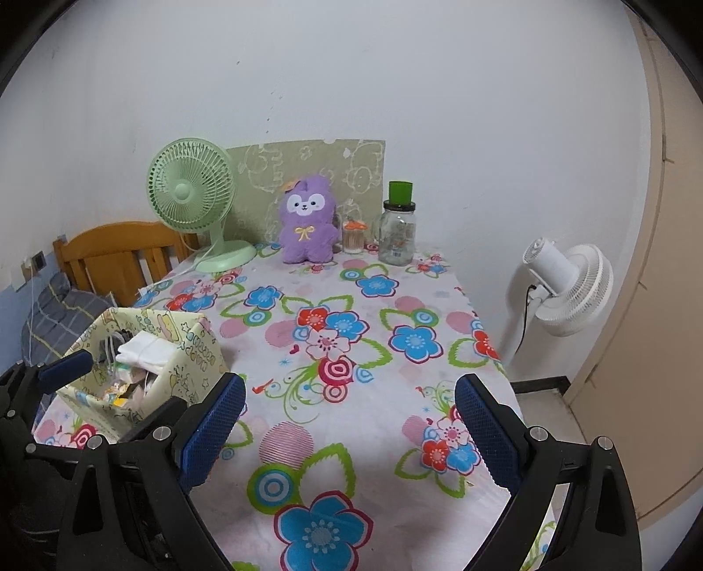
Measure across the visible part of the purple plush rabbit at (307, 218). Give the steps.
True size ≈ 12.4 cm
Edge pixels: (280, 218), (332, 218)
Apparent size = 332 − 280 = 52 px
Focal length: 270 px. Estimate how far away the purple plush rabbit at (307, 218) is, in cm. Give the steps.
Distance from the camera = focal length × true size / apparent size = 270 × 12.4 / 52 = 64.4 cm
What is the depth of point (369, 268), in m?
0.603
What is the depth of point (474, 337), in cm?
39.9
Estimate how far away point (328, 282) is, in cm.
54.6
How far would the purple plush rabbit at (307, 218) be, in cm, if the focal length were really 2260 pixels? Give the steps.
Distance from the camera = focal length × true size / apparent size = 2260 × 12.4 / 52 = 538.9 cm
